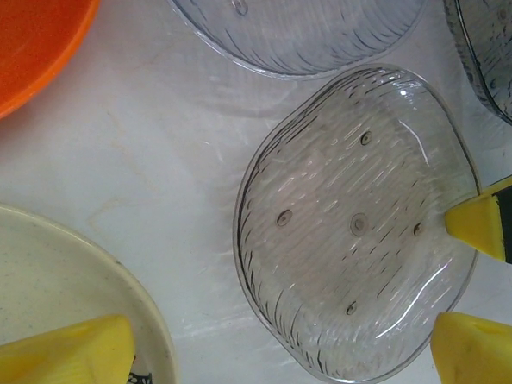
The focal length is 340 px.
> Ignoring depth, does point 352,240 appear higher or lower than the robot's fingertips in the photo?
higher
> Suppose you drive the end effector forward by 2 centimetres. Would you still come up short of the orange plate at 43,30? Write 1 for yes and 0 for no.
1
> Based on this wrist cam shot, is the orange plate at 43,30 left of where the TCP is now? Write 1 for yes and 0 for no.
1
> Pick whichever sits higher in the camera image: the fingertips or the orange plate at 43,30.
the orange plate at 43,30
